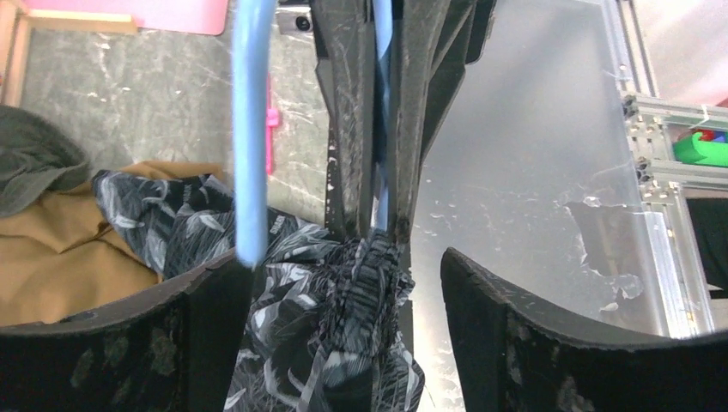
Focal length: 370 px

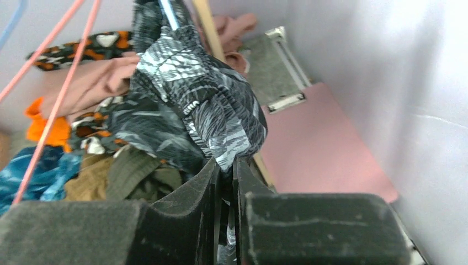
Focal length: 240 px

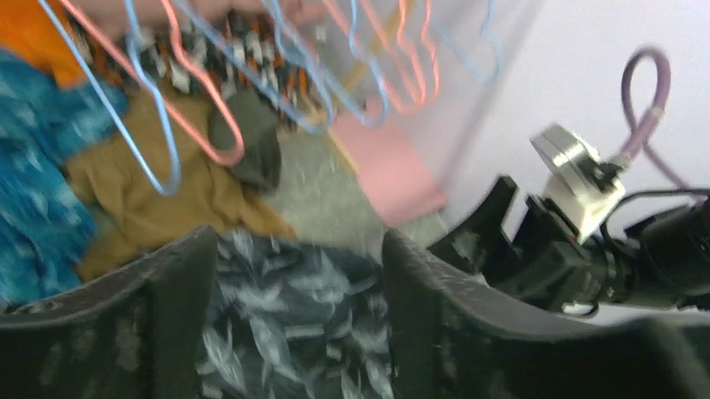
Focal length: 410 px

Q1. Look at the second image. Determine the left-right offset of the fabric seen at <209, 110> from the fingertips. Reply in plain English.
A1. Estimate: 0.4 inches left.

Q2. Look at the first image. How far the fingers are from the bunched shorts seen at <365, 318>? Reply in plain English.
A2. 1.5 inches away.

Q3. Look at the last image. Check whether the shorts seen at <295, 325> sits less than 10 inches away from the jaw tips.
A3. no

